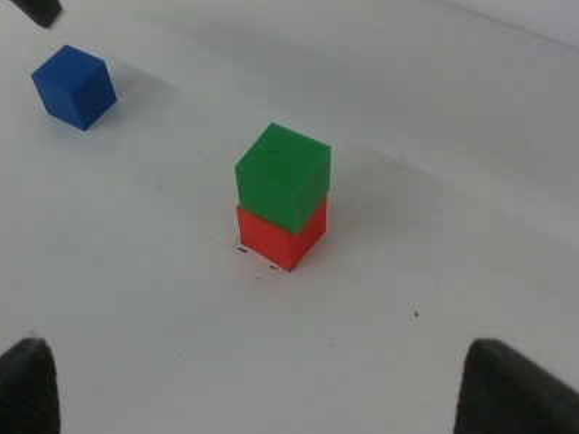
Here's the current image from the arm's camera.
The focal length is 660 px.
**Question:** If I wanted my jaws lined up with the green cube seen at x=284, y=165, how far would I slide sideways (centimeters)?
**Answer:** My estimate is 3.5 cm right.

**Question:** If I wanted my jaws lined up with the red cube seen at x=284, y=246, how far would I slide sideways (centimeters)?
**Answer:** My estimate is 4.0 cm right.

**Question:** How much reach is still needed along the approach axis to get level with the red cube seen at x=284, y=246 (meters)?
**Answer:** 0.361 m or so.

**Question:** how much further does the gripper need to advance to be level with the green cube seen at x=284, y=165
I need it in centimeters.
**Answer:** Close to 33.6 cm.

